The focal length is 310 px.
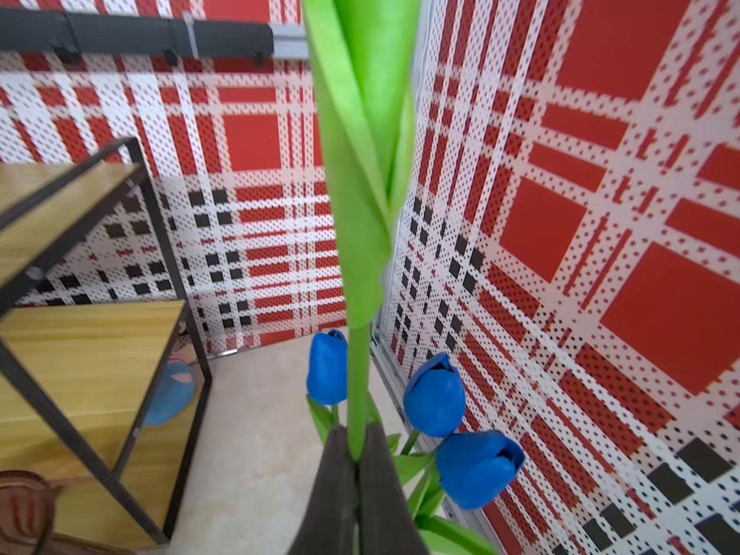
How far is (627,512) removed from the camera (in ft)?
0.887

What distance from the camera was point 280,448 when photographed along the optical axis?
444mm

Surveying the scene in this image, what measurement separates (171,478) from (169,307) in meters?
0.206

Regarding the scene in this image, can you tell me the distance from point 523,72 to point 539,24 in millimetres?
32

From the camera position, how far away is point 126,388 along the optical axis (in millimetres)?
300

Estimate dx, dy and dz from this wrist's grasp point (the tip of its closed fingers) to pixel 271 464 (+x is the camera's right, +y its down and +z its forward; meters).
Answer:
(-0.133, 0.193, 0.331)

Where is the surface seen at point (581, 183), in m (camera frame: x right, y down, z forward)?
(0.167, -0.070, 0.257)

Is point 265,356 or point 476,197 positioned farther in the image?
point 265,356

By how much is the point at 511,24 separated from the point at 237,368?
0.573 metres

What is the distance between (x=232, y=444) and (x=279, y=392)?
9.7 cm

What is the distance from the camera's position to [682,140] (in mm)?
198

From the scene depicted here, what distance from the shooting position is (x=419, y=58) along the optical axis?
40.4 centimetres

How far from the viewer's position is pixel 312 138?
438mm

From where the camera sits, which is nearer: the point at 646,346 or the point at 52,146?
the point at 646,346

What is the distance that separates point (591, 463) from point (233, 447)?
0.426 m

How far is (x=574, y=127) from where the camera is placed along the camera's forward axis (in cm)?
25.4

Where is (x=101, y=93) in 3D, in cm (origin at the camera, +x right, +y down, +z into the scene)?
(-29.4, -18.8, 32.0)

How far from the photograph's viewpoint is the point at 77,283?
43.0cm

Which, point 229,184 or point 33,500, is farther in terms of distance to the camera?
point 229,184

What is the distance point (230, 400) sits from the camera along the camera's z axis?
0.490 metres

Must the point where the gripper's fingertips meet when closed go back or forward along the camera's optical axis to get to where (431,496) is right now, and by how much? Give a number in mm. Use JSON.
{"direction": "forward", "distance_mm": 105}

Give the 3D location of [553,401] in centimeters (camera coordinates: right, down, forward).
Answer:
(17.9, 11.3, 31.8)

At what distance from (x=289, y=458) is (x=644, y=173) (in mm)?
479

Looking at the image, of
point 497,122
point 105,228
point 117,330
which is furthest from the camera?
point 105,228

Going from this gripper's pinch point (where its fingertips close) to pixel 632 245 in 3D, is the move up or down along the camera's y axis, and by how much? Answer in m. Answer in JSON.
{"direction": "up", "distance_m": 0.070}

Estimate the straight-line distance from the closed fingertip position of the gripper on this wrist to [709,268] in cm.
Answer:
23.8

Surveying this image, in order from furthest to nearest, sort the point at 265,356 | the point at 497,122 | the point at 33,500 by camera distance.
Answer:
1. the point at 265,356
2. the point at 497,122
3. the point at 33,500
